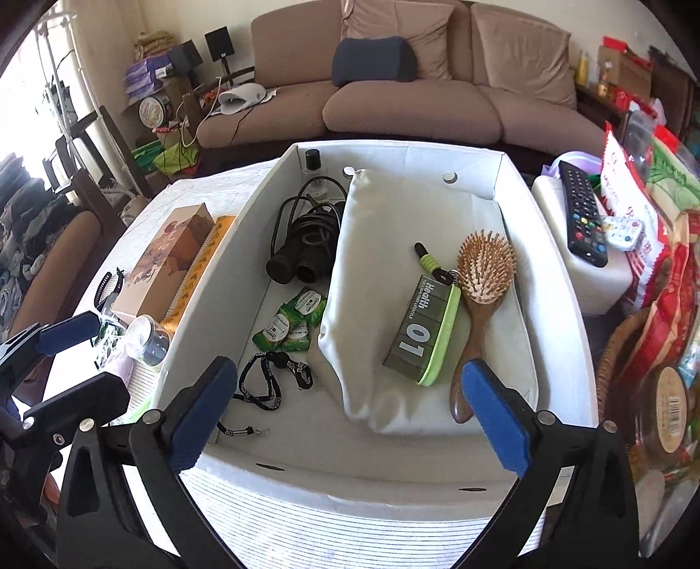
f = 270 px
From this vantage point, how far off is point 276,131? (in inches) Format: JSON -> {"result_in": 35.0}
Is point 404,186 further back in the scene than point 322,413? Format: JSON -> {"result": true}
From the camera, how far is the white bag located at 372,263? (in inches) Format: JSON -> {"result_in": 9.5}
